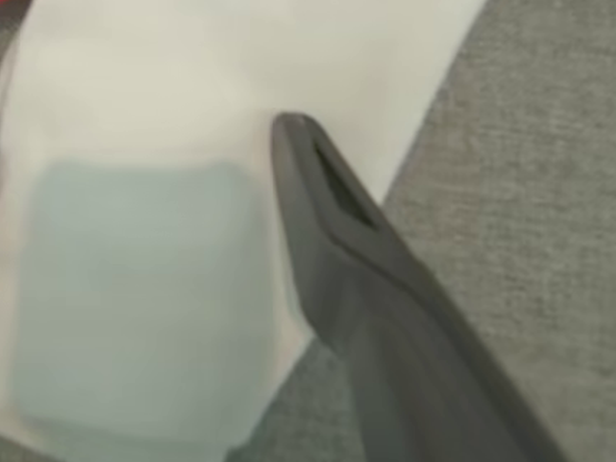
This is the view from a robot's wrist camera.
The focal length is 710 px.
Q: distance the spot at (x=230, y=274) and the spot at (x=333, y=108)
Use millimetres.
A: 30 millimetres
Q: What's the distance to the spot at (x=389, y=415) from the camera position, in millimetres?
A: 77 millimetres
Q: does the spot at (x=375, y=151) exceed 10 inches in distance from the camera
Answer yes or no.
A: no
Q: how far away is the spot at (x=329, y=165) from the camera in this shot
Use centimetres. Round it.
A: 10 centimetres
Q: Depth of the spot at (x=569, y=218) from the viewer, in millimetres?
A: 128 millimetres
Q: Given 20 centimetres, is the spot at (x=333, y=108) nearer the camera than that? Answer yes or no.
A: yes
